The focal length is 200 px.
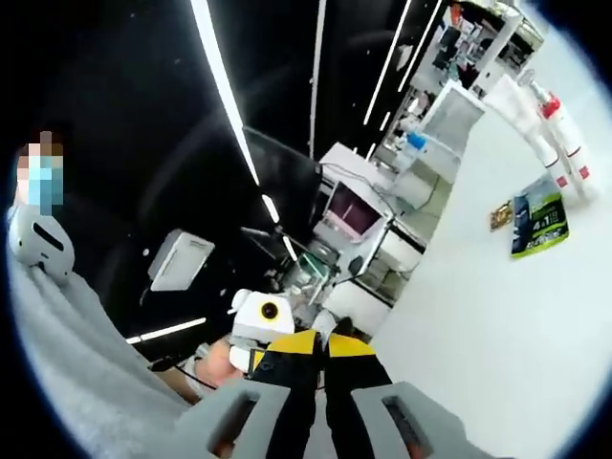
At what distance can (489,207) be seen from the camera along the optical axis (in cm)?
32.9

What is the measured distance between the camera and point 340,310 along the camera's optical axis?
1707mm

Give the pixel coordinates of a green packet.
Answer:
(537, 222)

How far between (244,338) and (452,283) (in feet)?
1.23

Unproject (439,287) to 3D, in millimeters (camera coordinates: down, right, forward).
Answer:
(102, 258, 370)

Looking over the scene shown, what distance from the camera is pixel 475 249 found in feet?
1.03

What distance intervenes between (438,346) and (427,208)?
3289 millimetres

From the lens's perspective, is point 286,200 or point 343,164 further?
point 343,164

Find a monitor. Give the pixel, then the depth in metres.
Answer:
(350, 215), 0.872 metres

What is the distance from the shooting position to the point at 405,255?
75.98 inches

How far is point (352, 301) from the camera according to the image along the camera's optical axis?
66.79 inches

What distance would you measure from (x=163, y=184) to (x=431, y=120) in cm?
241.3

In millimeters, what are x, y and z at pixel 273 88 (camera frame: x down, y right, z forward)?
(-1962, -583, 2039)

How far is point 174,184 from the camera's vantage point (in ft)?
5.78

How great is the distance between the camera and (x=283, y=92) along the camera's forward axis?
221.7 cm

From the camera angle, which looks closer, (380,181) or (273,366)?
(273,366)

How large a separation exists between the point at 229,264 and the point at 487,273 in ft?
13.82

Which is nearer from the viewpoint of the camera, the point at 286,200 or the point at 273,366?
the point at 273,366

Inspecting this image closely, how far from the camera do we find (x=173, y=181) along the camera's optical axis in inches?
68.05
